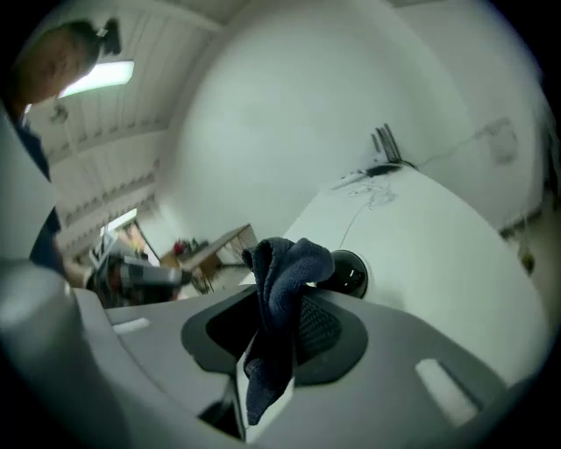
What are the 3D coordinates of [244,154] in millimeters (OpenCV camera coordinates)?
(-333, -635, 1197)

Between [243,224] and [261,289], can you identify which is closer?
[261,289]

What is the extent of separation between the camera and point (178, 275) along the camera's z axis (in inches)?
5.92

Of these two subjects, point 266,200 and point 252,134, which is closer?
point 252,134

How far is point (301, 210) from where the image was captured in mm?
1212

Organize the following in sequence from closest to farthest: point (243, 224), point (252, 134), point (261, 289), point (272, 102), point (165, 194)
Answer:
point (261, 289), point (272, 102), point (252, 134), point (243, 224), point (165, 194)

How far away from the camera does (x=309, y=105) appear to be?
2.472ft

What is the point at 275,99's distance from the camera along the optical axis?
2.687 feet

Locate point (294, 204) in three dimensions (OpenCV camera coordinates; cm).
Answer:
(15.6, -13.8, 121.4)

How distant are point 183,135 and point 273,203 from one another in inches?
64.91

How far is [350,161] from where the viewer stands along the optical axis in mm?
829

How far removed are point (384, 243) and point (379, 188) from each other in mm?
333

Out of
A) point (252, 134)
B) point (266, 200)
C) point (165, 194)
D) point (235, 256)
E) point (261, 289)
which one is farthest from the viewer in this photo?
point (165, 194)

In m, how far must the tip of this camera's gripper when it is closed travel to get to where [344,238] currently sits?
0.29

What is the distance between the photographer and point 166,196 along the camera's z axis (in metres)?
2.68

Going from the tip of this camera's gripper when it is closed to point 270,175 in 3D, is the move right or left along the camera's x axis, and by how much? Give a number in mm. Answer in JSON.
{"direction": "left", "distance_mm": 64}

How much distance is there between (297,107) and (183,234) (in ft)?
12.63

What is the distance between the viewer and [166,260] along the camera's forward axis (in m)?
3.06

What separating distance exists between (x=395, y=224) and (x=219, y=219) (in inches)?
79.67

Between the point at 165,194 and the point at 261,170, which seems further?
the point at 165,194

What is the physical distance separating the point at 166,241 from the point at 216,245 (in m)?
3.40

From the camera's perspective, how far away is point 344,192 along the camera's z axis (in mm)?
661

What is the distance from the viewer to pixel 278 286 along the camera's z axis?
0.08m

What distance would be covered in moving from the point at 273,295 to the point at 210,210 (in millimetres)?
2096

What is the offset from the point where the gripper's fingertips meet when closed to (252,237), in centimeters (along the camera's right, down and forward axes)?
(-33.1, 18.3, 163.2)

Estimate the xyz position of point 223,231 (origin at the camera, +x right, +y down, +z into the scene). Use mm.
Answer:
(-859, 182, 2002)

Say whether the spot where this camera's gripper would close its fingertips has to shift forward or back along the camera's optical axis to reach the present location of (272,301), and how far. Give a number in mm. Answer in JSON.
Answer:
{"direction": "back", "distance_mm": 31}
